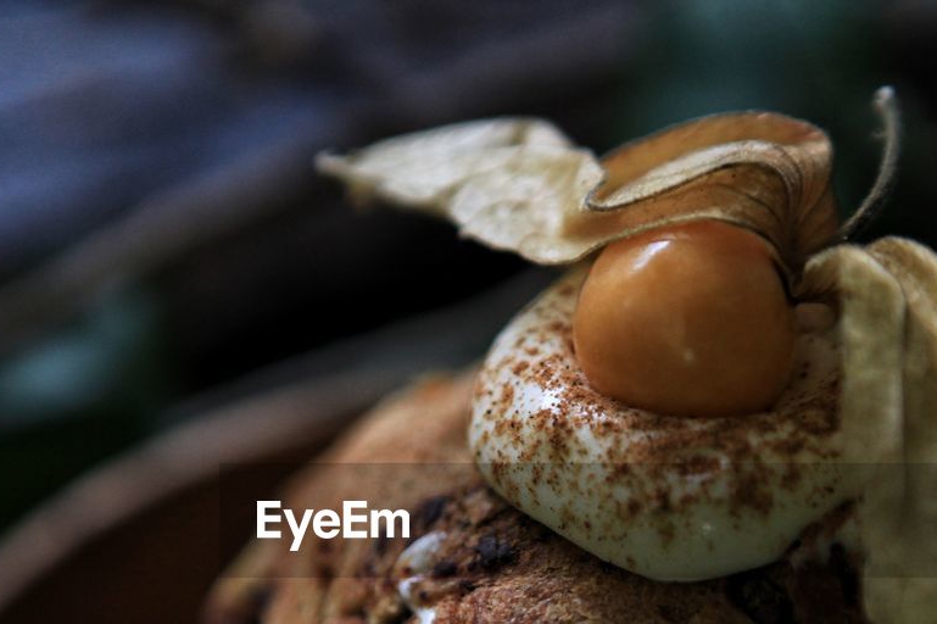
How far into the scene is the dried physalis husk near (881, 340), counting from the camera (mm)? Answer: The distance between the lens and the dried physalis husk near (881, 340) is 185 mm.
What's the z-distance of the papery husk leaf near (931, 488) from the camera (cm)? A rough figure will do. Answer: The camera sees the papery husk leaf near (931, 488) at a depth of 19 cm.
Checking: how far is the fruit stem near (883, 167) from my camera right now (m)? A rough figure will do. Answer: The camera sees the fruit stem near (883, 167) at a depth of 0.19 m.
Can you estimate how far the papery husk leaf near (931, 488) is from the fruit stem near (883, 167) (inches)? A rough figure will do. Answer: The distance of the fruit stem near (883, 167) from the papery husk leaf near (931, 488) is about 1 in.
